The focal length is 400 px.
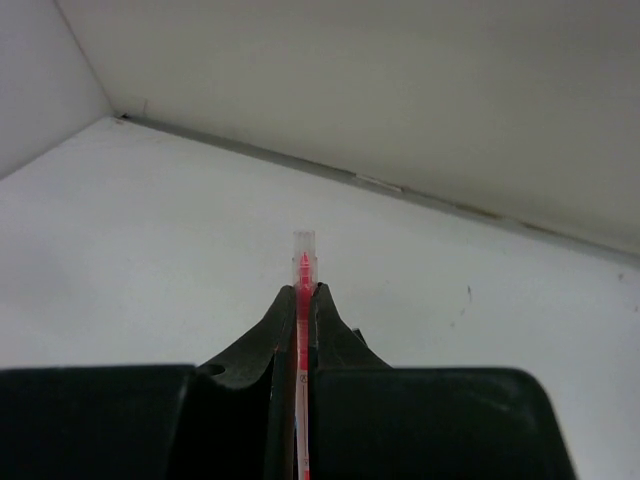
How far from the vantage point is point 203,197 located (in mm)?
637

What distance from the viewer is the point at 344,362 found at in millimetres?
77

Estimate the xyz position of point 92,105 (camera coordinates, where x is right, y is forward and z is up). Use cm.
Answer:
(-49.6, 84.6, 29.7)

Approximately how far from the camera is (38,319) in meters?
0.500

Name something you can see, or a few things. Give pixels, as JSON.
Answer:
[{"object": "thin red pen", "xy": [302, 262]}]

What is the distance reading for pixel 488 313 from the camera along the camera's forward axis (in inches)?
17.35

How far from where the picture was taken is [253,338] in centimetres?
9.2

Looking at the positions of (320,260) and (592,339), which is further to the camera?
(320,260)

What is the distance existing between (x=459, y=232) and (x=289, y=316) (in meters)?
0.463

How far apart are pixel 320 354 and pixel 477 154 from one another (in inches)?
19.53

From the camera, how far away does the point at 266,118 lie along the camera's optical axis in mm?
663

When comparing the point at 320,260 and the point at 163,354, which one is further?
the point at 320,260

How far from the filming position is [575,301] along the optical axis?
0.440 metres

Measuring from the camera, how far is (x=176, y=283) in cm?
51.7

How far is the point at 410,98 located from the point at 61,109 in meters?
0.712

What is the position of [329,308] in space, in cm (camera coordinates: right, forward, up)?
(0.2, 11.6, -1.9)

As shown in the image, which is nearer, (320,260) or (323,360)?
(323,360)

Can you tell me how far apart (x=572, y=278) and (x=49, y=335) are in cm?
63.5
